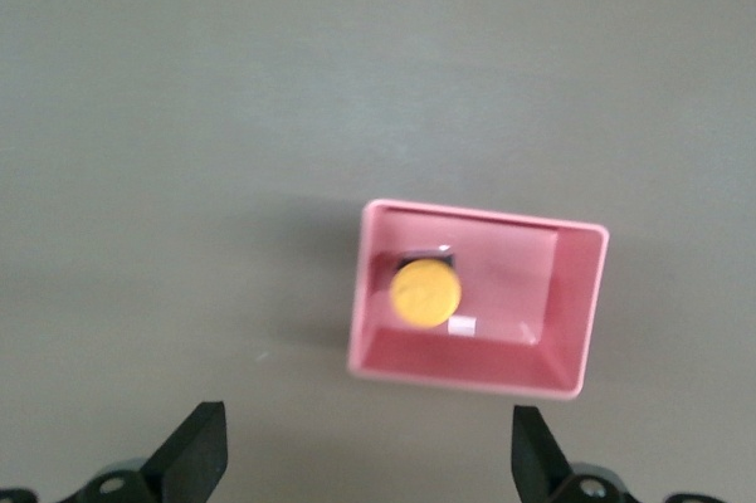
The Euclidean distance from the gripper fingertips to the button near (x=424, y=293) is 4.6 in.
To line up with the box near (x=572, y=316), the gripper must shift right.
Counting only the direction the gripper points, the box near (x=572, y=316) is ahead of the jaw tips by 6.0 in.
